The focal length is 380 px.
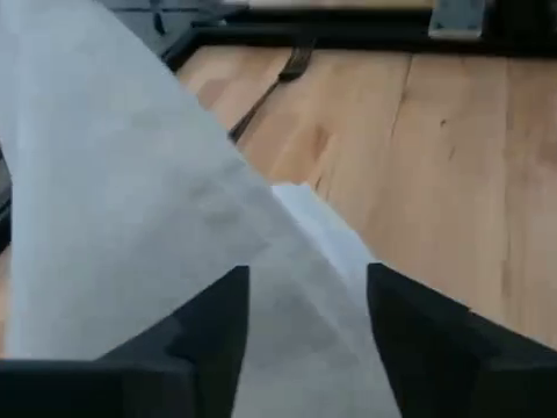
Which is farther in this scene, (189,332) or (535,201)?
(535,201)

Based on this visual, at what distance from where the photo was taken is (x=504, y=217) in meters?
0.256

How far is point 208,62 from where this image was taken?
0.465 m

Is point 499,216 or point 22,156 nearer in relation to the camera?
point 22,156

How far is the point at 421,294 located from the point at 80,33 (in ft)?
0.443

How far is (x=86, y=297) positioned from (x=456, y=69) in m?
0.395

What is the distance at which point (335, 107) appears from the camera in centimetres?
36.7

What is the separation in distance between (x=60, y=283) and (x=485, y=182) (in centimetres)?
27.7

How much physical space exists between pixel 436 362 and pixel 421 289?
0.061ft

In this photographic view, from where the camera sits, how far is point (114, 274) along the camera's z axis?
12.0 centimetres

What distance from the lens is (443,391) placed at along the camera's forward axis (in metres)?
0.065

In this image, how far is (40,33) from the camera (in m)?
0.125

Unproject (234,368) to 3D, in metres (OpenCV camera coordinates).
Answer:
(-0.009, 0.035, 0.081)

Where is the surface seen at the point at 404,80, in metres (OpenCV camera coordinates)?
(0.127, -0.129, 0.380)

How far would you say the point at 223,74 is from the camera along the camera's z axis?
1.442 feet

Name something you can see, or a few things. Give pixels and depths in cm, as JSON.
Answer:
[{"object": "napkin", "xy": [123, 209], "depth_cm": 12.1}]

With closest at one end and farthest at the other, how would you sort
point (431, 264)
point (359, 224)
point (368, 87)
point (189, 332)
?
point (189, 332), point (431, 264), point (359, 224), point (368, 87)

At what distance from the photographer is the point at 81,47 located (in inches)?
5.04
